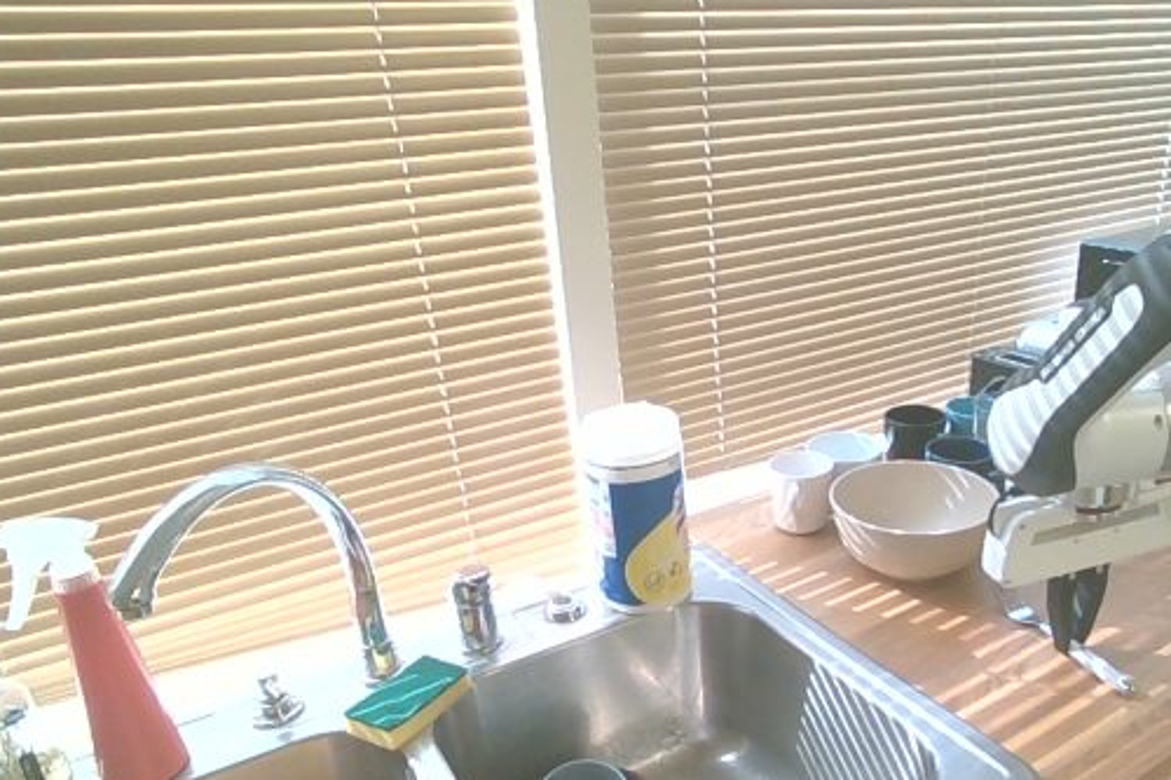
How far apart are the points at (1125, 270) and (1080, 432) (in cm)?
12.7
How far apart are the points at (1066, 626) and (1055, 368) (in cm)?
34.5
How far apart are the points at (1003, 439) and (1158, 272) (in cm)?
18.6
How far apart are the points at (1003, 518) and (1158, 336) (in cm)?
29.3
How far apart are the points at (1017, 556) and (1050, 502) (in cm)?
5.7
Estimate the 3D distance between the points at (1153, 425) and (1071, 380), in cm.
9.7
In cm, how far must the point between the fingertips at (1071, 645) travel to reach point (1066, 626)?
3.9
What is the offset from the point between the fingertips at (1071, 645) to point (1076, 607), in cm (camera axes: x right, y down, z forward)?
-0.9, -4.2, -3.2
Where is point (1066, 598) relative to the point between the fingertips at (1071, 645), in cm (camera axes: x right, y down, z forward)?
-2.1, -5.2, -4.0
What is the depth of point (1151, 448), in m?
0.69
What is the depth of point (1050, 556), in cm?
84.2
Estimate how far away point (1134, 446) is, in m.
0.68
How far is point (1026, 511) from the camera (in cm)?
81.8
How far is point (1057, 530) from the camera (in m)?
0.84
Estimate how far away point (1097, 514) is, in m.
0.82
